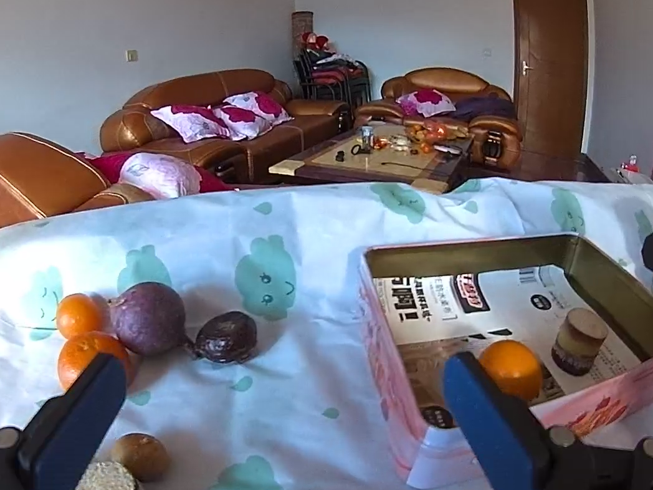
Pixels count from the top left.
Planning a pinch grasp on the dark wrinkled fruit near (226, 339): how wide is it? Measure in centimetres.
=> 3.7 cm
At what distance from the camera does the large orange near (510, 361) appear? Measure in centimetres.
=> 16.7 cm
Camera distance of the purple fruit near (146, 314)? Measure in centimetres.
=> 21.3 cm
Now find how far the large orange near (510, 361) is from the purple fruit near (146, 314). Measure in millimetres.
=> 205 mm
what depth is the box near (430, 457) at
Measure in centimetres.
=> 12.9 cm
